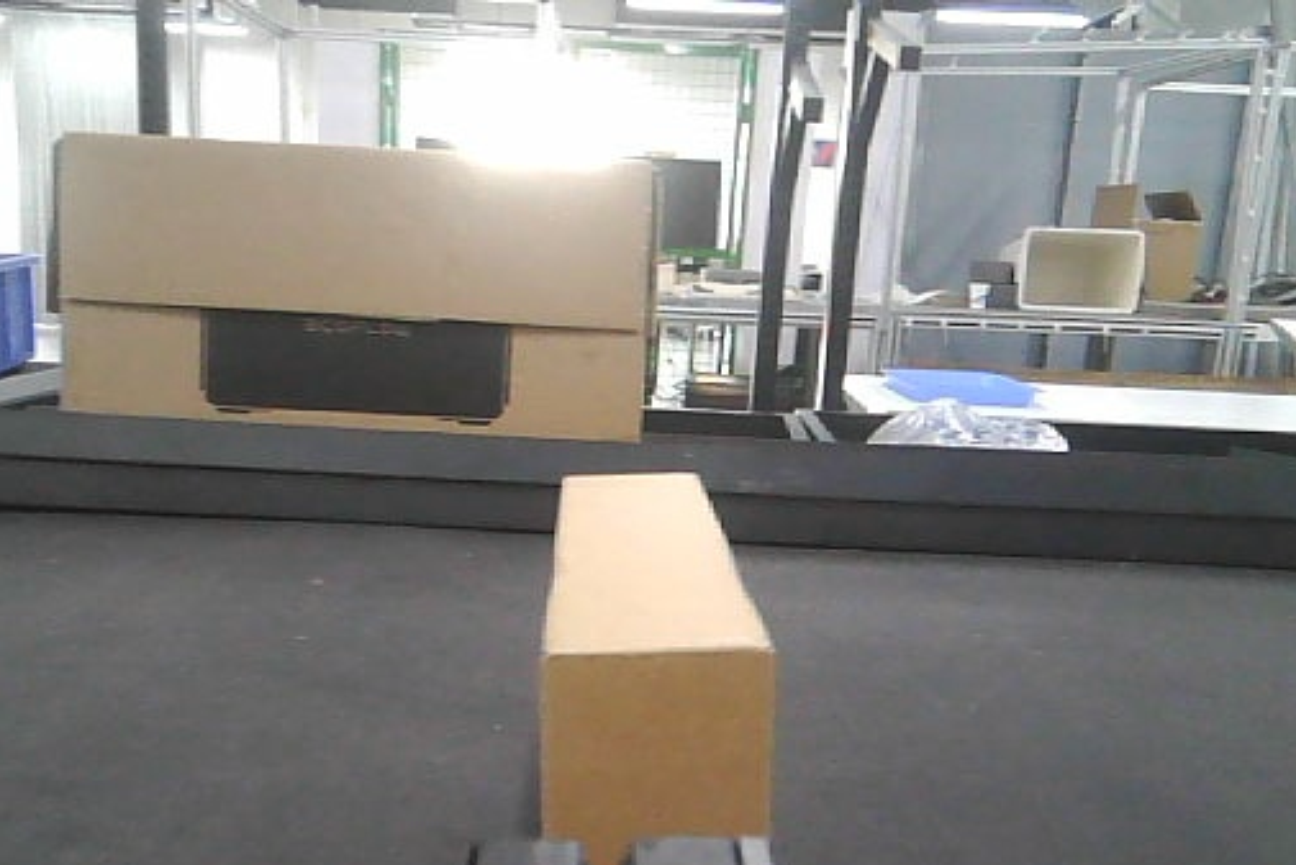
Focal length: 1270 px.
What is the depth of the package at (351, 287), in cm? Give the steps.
Physical size ~ 46.2 cm
Endpoints: (64, 272), (648, 303)
Size in pixels = sqrt((648 - 64)**2 + (303 - 272)**2) = 585 px
Distance from the camera = focal length * physical size / size in pixels = 1270 * 46.2 / 585 = 100.3 cm
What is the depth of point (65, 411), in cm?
102.2
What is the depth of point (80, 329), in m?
1.025
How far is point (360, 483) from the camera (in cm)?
102.4
